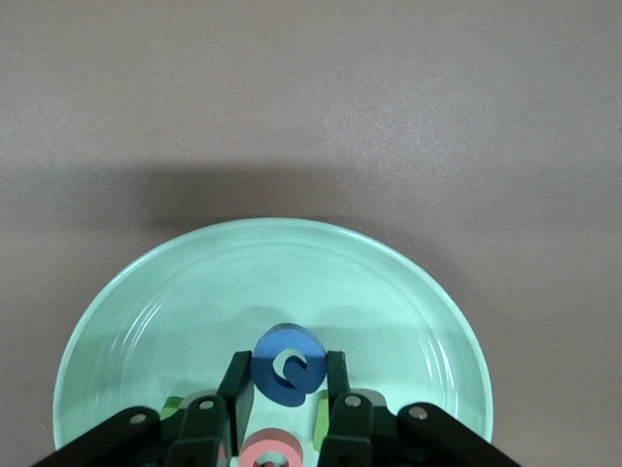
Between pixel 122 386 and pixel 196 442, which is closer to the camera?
pixel 196 442

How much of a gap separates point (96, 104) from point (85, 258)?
7.2 cm

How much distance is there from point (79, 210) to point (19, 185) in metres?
0.03

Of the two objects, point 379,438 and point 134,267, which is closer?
point 379,438

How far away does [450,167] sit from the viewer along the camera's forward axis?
175mm

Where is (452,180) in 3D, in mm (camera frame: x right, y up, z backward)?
(65, 26, -176)

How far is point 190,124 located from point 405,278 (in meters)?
0.12

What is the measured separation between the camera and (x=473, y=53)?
167 mm

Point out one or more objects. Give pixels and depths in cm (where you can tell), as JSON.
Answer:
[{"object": "green plate", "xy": [135, 321], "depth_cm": 17.4}, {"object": "blue ring", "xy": [289, 363]}]

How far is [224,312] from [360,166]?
0.309ft

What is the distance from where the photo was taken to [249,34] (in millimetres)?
164

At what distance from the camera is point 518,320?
0.618 feet

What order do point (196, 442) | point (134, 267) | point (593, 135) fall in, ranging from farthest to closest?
point (593, 135)
point (134, 267)
point (196, 442)

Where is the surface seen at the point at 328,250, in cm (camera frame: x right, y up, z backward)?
(0.7, -0.7, -17.0)

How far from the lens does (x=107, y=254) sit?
180 mm

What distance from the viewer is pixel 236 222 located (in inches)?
5.95

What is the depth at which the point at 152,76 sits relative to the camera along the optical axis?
166 millimetres

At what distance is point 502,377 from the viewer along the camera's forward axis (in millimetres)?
193
